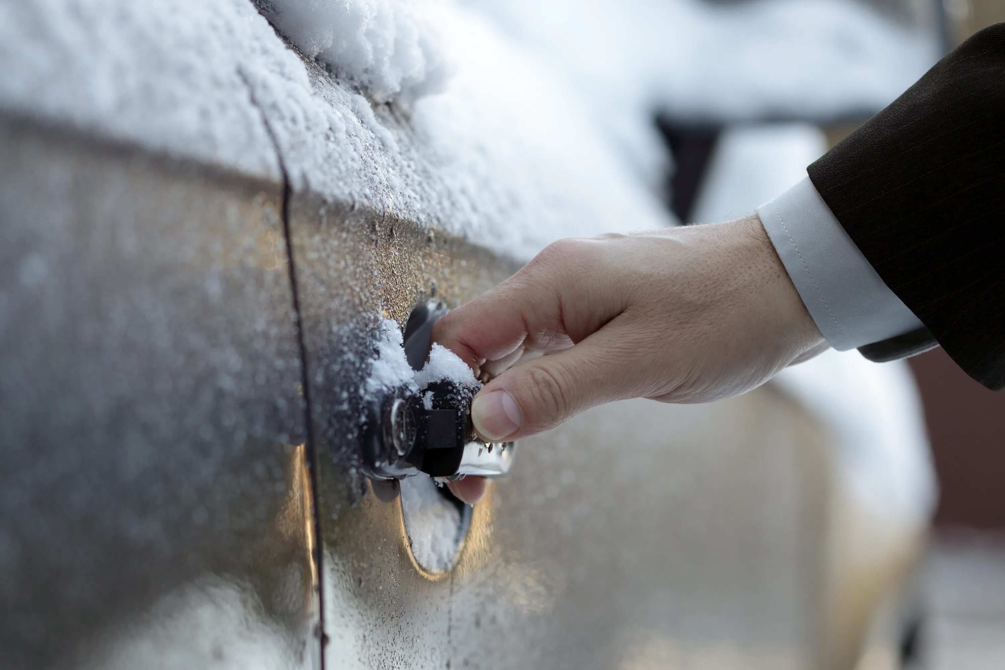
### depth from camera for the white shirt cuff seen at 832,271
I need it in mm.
398 millimetres

